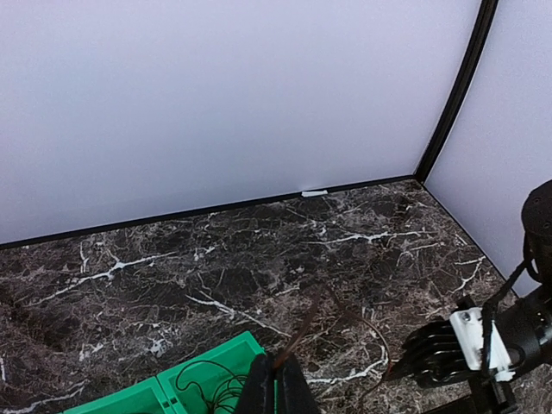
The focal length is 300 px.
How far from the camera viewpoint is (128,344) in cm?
35.7

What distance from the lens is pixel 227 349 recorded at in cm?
30.4

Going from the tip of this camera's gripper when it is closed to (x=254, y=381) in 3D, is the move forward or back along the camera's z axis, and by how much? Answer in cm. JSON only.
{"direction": "back", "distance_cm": 1.9}

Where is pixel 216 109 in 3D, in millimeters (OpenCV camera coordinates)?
(-87, -163, 466)

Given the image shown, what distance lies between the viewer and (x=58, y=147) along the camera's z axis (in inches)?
15.43

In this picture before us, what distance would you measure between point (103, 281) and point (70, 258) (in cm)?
8.9

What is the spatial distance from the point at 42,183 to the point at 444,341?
581mm

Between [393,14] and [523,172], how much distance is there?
45.7cm

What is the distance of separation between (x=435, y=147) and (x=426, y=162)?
5.4 cm

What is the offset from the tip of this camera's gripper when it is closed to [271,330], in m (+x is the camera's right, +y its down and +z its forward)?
(0.001, 0.125, 0.315)

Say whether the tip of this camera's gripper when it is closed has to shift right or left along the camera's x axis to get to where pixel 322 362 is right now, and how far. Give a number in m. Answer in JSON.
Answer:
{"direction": "right", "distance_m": 0.073}

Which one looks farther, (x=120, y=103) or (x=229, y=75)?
(x=229, y=75)

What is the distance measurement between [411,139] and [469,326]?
67.4cm

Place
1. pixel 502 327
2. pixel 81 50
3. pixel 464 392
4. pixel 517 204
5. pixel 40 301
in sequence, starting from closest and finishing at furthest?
pixel 502 327 < pixel 81 50 < pixel 464 392 < pixel 40 301 < pixel 517 204

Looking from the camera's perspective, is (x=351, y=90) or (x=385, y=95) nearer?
(x=351, y=90)

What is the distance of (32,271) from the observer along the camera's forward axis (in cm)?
40.4

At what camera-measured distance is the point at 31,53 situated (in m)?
0.280

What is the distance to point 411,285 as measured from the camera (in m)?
0.494

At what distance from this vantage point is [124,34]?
32.8cm

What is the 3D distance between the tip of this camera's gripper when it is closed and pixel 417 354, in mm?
86

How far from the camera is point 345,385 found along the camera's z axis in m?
0.354

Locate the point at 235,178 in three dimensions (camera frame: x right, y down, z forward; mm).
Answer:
(-65, -59, 582)

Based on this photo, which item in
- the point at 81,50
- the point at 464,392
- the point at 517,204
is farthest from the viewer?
the point at 517,204

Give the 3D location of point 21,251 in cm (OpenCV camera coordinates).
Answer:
(-47.3, 8.3, 42.6)

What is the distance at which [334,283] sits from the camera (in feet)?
1.585

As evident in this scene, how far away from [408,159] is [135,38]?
71.6cm

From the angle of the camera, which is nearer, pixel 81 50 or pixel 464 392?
pixel 81 50
